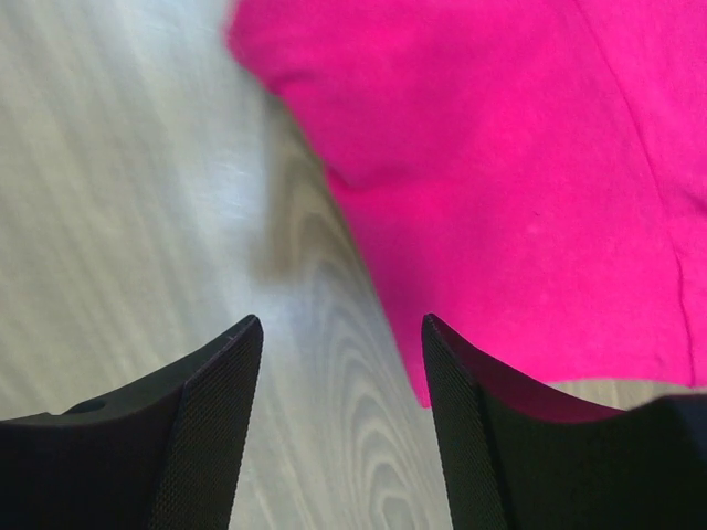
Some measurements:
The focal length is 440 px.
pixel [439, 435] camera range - 11.8 centimetres
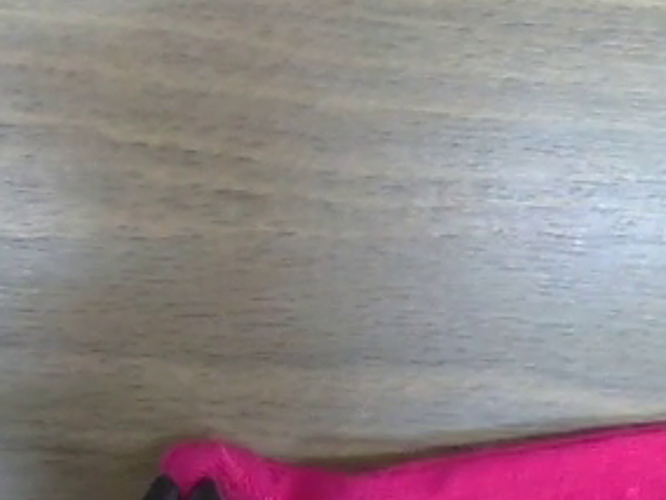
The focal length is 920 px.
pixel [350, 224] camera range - 15.0 centimetres
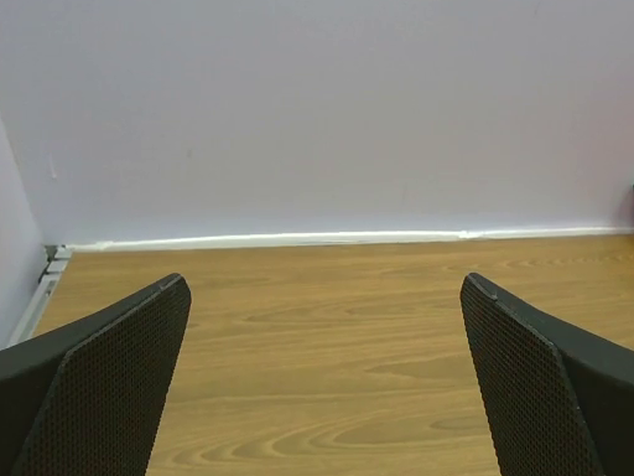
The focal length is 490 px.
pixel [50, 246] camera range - 70.3 centimetres
